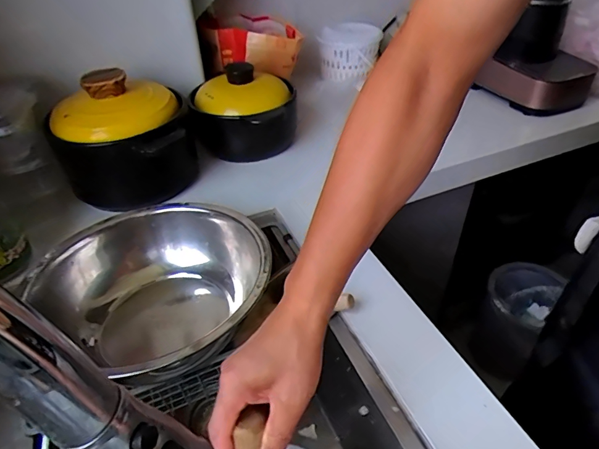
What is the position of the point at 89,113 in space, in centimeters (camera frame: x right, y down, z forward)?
(-32.0, -16.9, 63.8)

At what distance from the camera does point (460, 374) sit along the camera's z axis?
1.555ft

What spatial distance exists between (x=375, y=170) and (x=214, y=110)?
20.70 inches

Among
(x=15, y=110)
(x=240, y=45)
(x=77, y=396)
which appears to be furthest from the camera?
(x=240, y=45)

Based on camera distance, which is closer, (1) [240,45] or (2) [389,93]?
(2) [389,93]

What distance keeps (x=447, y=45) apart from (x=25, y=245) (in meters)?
0.616

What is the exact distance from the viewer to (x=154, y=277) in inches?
24.69

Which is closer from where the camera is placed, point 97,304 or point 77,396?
point 77,396

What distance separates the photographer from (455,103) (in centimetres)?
35.7

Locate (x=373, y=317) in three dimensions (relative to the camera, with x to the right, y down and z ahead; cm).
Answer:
(9.5, 11.9, 53.7)

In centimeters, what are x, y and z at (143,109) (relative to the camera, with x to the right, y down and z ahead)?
(-25.0, -18.4, 67.0)

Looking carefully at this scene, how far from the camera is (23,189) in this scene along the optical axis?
24.40 inches

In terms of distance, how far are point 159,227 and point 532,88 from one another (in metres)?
0.851

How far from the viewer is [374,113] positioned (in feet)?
1.137

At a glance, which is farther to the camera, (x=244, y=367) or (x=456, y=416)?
(x=456, y=416)

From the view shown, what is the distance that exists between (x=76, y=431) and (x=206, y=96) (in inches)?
28.90

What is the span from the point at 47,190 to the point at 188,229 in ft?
0.749

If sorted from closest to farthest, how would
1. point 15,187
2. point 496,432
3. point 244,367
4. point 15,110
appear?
point 244,367 → point 496,432 → point 15,187 → point 15,110

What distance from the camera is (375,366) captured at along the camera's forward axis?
1.637 ft

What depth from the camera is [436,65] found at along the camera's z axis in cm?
32.3

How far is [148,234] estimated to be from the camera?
0.596 metres

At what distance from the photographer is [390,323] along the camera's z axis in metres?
0.531
